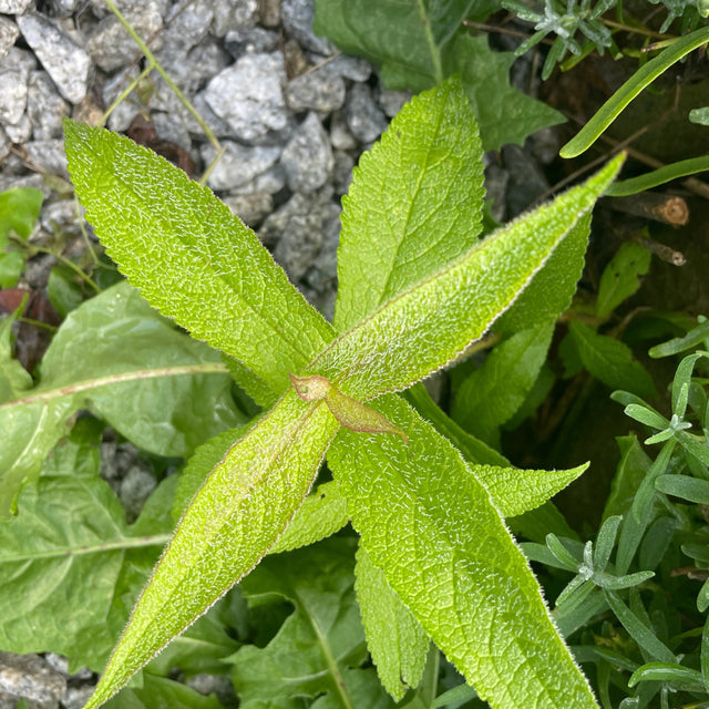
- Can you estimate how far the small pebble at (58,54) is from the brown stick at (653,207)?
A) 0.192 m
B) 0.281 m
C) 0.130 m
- A) 0.192 m
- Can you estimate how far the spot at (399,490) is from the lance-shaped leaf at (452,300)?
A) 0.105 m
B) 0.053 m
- B) 0.053 m
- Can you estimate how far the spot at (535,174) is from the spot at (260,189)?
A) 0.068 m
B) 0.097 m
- B) 0.097 m
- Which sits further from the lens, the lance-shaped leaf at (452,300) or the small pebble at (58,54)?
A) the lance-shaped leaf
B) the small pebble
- B) the small pebble
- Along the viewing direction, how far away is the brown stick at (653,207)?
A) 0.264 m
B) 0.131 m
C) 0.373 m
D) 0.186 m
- C) 0.373 m
